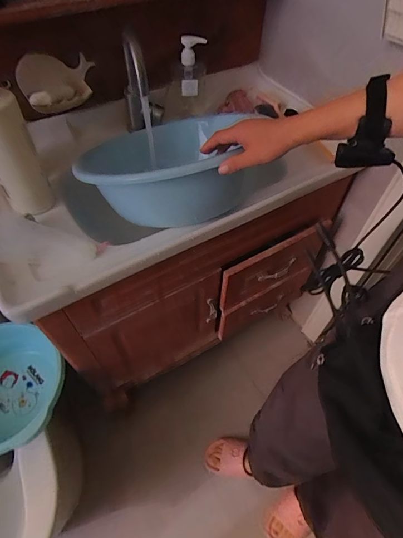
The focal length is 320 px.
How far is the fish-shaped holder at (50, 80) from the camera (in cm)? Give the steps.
Opposite edges: (16, 65), (95, 65)
Physical size ≈ 15.8 cm
Size in pixels = 95 − 16 = 79 px
Distance = focal length × physical size / size in pixels = 320 × 15.8 / 79 = 64.0 cm
